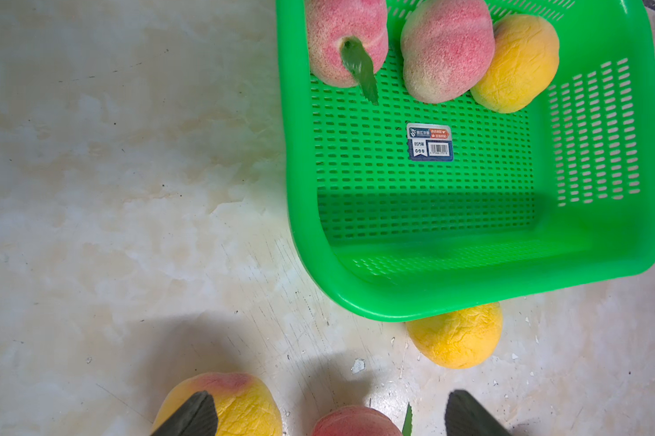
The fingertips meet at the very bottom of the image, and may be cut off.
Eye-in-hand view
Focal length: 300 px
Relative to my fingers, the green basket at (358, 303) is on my right.
